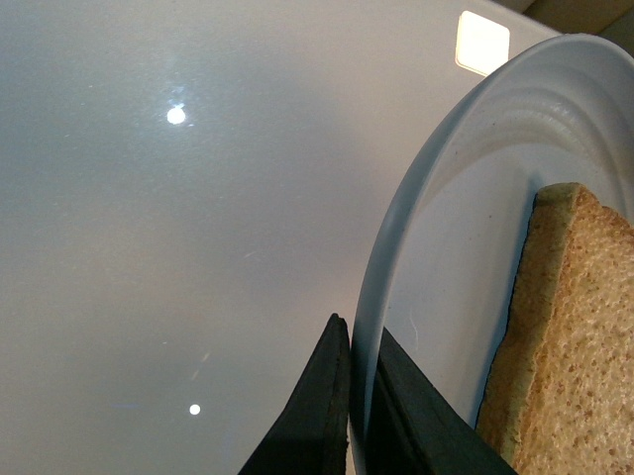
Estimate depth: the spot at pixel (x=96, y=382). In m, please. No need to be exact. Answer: 0.30 m.
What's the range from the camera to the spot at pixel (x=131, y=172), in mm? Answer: 339 mm.
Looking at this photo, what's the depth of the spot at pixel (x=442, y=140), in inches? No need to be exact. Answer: 3 in.
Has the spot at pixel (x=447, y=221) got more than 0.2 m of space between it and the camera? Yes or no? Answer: No.
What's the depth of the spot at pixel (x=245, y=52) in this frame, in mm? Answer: 392 mm.
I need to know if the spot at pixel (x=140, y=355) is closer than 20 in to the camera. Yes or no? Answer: Yes.
